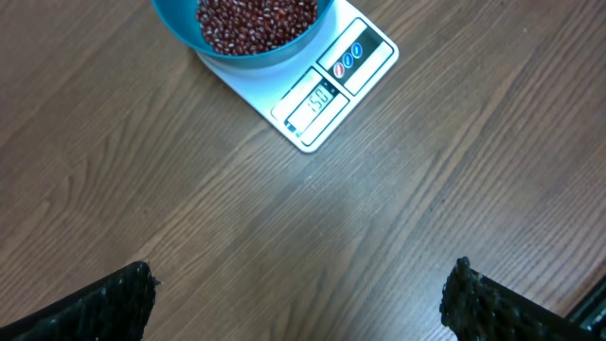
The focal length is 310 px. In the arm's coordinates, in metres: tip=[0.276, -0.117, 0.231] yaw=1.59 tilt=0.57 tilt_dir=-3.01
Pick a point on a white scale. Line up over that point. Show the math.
White scale: at (306, 91)
Spot straight below the gripper: (319, 227)
Error right in the image ~ -0.013 m
Error up in the image ~ 0.141 m
Image right, in the arm's axes = (cos(yaw), sin(yaw)) = (cos(1.59), sin(1.59)) = (-0.019, 1.000)
Image up, in the arm's axes = (-sin(yaw), cos(yaw)) = (-1.000, -0.019)
Move = error right * image right + error up * image up = -0.013 * (-0.019, 1.000) + 0.141 * (-1.000, -0.019) = (-0.141, -0.016) m
Goal = tip + move = (0.276, -0.117) + (-0.141, -0.016) = (0.135, -0.133) m
Length of the move = sqrt((-0.141)**2 + (-0.016)**2) = 0.142 m
Lined up to begin with (within 0.02 m)? 0.142 >= 0.02, so no
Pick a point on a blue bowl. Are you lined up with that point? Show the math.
Blue bowl: at (177, 25)
Spot straight below the gripper: (319, 227)
Error right in the image ~ -0.125 m
Error up in the image ~ 0.181 m
Image right, in the arm's axes = (cos(yaw), sin(yaw)) = (cos(1.59), sin(1.59)) = (-0.019, 1.000)
Image up, in the arm's axes = (-sin(yaw), cos(yaw)) = (-1.000, -0.019)
Move = error right * image right + error up * image up = -0.125 * (-0.019, 1.000) + 0.181 * (-1.000, -0.019) = (-0.179, -0.128) m
Goal = tip + move = (0.276, -0.117) + (-0.179, -0.128) = (0.097, -0.245) m
Length of the move = sqrt((-0.179)**2 + (-0.128)**2) = 0.220 m
Lined up (within 0.02 m)? 0.220 >= 0.02, so no
